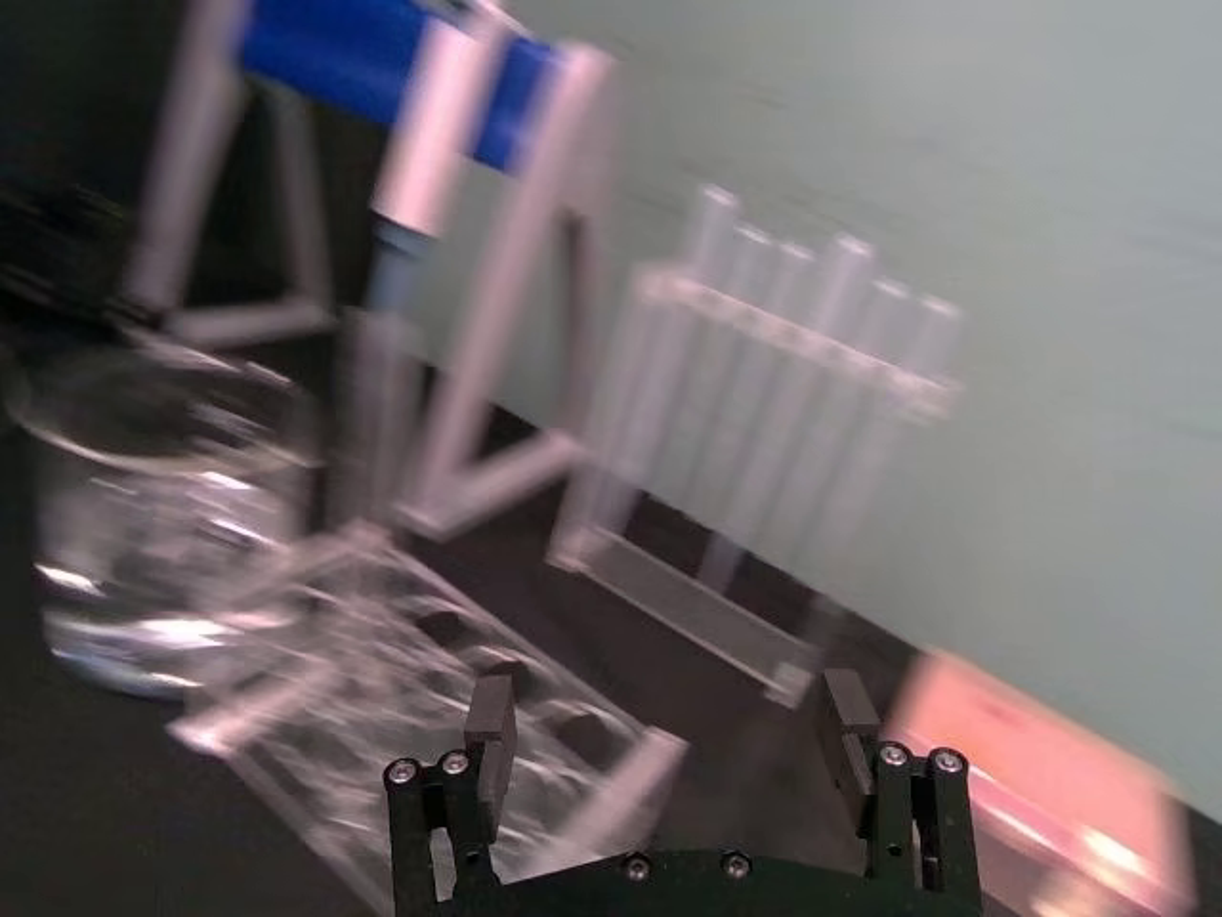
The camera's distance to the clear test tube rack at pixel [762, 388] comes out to 80.6 centimeters.
